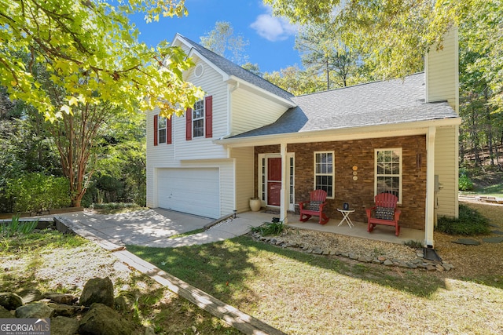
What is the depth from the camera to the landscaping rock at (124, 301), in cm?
271.1
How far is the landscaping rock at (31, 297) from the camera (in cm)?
254.7
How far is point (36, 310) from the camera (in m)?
2.04
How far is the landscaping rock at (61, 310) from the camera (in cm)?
231.0
